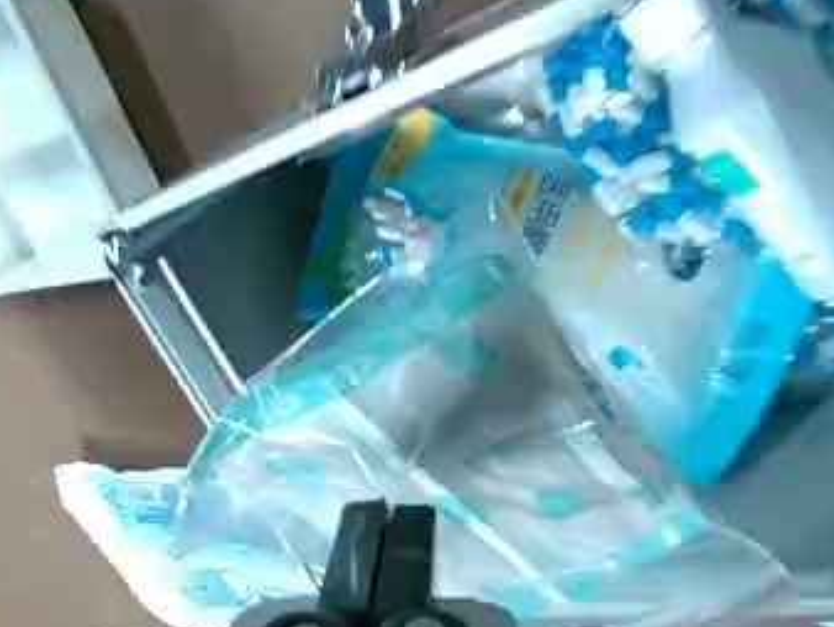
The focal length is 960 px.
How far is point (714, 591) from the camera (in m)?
0.178
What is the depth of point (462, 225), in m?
0.320
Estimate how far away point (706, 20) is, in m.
0.252
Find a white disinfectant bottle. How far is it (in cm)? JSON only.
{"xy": [815, 171], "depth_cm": 25.1}
